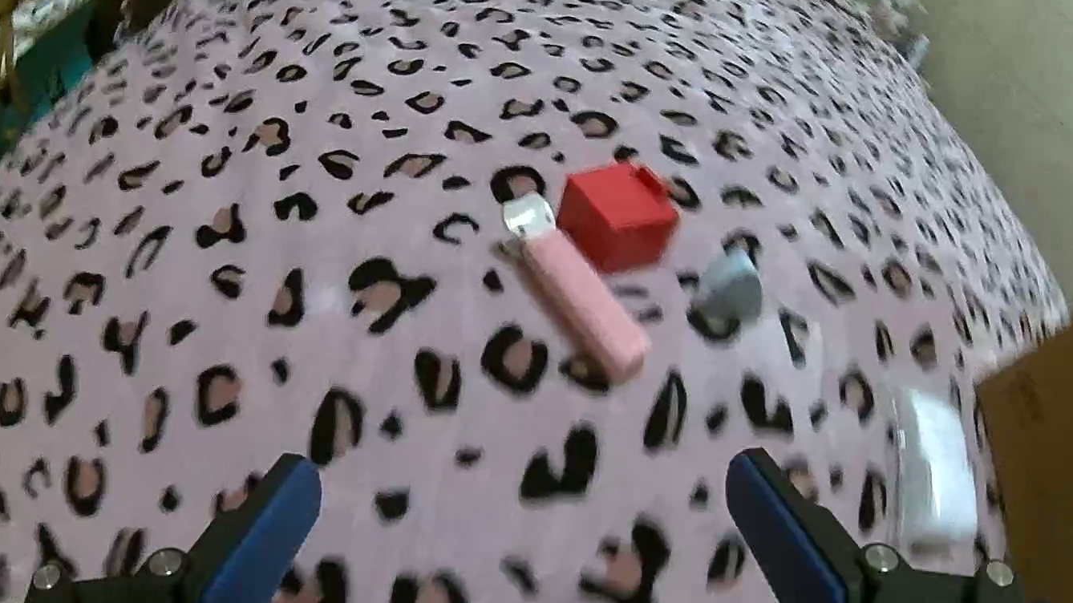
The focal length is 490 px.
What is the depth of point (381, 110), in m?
0.33
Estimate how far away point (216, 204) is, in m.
0.27
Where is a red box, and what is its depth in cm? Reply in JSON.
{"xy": [618, 225], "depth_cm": 24.7}
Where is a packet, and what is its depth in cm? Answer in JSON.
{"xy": [931, 466], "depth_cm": 19.8}
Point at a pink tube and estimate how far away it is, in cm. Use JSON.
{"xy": [578, 297], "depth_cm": 23.6}
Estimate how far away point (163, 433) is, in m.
0.19
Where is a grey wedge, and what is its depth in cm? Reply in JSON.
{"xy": [726, 289], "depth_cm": 25.1}
